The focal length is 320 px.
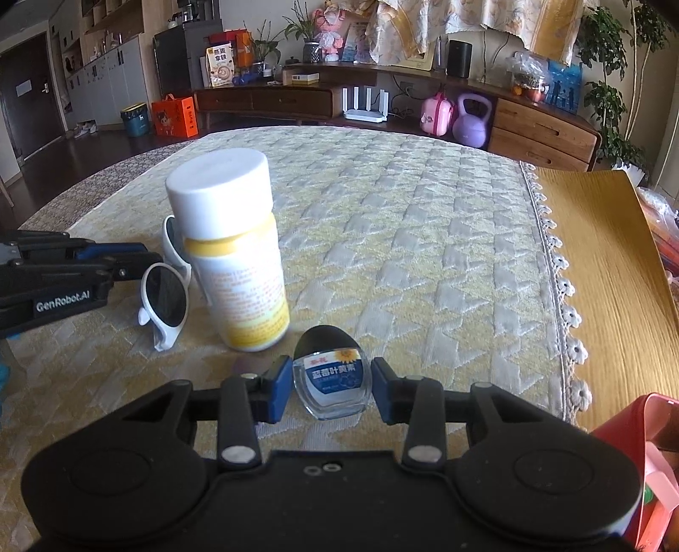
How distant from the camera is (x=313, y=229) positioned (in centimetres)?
26.2

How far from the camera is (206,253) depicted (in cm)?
12.2

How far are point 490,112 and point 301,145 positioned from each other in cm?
122.1

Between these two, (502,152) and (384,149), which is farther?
(502,152)

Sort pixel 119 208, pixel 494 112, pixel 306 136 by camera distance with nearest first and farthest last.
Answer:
1. pixel 119 208
2. pixel 306 136
3. pixel 494 112

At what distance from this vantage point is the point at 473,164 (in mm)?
378

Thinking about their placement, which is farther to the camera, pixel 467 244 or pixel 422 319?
pixel 467 244

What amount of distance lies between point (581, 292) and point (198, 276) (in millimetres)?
285

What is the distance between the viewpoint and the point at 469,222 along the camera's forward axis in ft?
0.896

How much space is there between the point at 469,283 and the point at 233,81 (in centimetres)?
222.3

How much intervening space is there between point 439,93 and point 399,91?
32.5cm

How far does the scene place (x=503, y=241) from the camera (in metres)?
0.254

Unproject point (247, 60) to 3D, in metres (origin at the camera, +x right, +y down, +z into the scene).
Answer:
(-0.609, -1.608, 1.737)

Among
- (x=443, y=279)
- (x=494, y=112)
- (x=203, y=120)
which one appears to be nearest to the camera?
(x=443, y=279)

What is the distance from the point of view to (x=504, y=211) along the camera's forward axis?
28.9cm

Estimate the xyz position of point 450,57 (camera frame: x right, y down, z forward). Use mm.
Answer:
(599, -1187, 1220)

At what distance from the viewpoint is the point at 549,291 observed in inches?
8.26

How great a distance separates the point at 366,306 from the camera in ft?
0.662

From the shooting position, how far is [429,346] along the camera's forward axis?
0.590 ft

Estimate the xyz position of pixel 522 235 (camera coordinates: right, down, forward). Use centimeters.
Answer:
(18.1, -5.2, 26.3)

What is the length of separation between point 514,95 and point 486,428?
62.82 inches

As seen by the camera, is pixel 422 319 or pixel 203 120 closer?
pixel 422 319

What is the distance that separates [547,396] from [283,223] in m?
0.243
